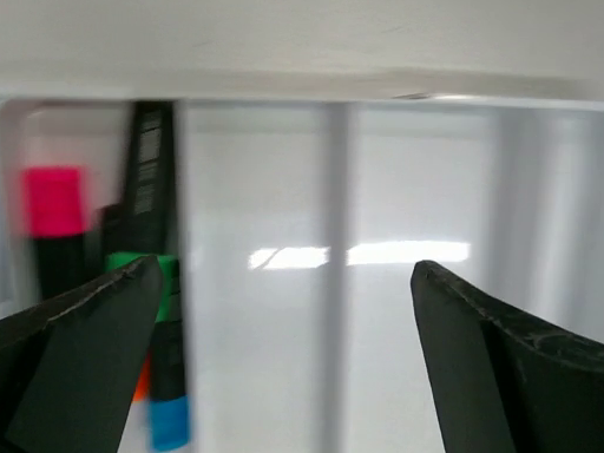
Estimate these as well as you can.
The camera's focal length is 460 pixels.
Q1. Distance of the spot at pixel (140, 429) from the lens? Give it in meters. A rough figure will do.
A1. The spot at pixel (140, 429) sits about 0.27 m away.

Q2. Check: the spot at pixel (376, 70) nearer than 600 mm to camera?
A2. yes

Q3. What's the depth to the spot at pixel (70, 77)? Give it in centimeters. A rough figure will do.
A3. Estimated at 23 cm.

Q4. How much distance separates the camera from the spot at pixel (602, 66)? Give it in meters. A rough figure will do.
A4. Depth: 0.28 m.

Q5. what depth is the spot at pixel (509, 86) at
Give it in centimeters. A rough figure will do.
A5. The camera is 27 cm from the spot at pixel (509, 86).

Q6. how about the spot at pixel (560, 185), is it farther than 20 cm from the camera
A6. yes

